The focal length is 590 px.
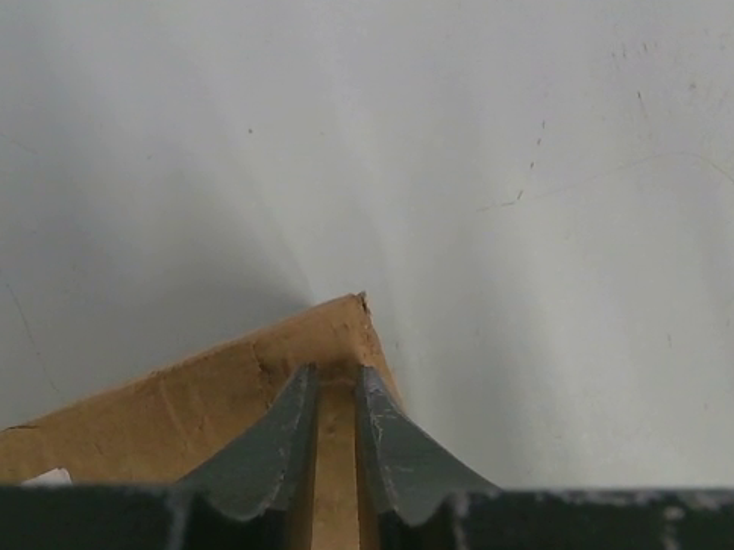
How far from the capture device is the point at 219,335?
12.63 inches

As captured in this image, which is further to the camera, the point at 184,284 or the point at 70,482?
the point at 184,284

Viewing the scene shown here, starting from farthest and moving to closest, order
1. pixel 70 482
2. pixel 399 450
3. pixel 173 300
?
pixel 173 300 → pixel 70 482 → pixel 399 450

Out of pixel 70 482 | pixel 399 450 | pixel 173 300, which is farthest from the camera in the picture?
pixel 173 300

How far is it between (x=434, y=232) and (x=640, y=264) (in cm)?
12.7

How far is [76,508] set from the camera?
0.104 feet

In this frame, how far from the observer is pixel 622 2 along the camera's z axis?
37.2 centimetres

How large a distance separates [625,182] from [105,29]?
0.314 m

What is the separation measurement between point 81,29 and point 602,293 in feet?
1.098

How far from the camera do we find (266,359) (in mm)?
143

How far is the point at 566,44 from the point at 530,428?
230mm

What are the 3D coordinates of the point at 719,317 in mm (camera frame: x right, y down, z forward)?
(212, 26, 362)

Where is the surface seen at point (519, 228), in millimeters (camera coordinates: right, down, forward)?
(88, -27, 349)

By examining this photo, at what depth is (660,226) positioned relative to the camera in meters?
0.361

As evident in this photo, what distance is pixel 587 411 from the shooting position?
34.6 cm

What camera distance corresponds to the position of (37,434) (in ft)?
0.443

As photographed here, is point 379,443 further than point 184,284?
No

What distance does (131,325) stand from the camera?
12.41 inches

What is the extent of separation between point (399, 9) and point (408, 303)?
0.173 meters

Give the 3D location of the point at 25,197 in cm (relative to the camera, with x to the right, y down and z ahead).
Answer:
(-18.8, -4.2, 31.4)

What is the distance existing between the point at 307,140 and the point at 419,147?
6.5cm

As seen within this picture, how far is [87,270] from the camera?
315 millimetres

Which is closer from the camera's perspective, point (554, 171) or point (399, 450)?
point (399, 450)
